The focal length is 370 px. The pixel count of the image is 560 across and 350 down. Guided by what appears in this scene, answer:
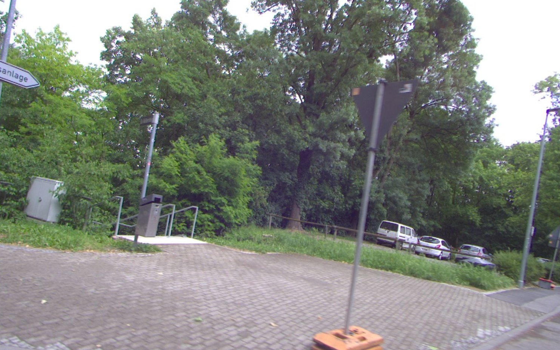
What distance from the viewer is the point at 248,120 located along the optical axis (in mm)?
20545

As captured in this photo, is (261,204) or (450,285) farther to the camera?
(261,204)

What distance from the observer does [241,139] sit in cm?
1754

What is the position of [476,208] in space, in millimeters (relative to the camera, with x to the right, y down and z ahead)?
(29360, 4926, 56799)

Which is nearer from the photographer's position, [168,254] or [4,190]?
[168,254]

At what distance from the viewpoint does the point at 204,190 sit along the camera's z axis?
1481 cm

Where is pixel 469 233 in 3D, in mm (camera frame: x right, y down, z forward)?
(30630, 9222, 60869)

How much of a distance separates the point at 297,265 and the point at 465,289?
15.1ft

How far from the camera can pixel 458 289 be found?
9721mm

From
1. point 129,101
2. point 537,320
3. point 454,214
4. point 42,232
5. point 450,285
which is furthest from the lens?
point 454,214

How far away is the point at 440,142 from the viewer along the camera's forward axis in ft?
116

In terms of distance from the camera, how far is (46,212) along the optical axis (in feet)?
28.7

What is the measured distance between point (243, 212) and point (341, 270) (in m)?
7.03

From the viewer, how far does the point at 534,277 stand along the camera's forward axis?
51.3 feet

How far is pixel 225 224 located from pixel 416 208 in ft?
129

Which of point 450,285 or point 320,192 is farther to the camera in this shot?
point 320,192

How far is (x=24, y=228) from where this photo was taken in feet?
24.8

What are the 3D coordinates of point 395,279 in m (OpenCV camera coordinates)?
(3.06, 2.67, 9.81)

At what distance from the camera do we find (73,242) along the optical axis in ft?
22.8

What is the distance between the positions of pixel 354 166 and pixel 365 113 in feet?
89.7

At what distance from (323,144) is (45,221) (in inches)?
574

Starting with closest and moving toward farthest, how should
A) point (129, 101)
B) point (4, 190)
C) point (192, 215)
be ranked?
1. point (4, 190)
2. point (192, 215)
3. point (129, 101)

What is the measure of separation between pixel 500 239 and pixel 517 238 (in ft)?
7.28
